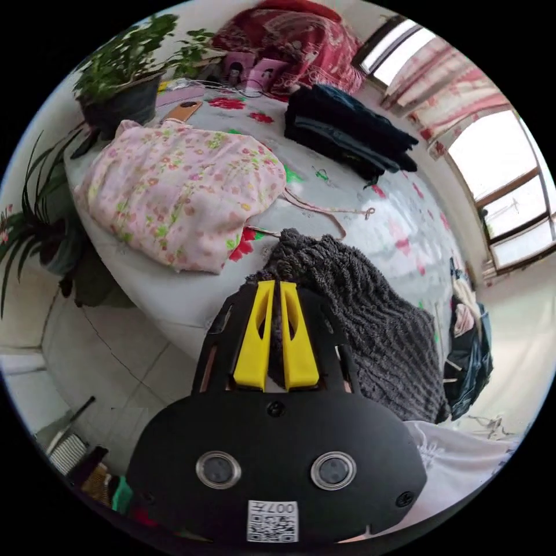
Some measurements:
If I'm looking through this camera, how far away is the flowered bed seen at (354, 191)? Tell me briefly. It's roughly 45.8 cm from the lens.
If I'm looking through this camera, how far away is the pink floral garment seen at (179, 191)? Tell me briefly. It's roughly 18.2 cm from the lens.
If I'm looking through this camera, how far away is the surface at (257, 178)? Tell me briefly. It's roughly 24.3 cm from the lens.
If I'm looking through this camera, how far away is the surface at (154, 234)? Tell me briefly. It's roughly 17.9 cm from the lens.
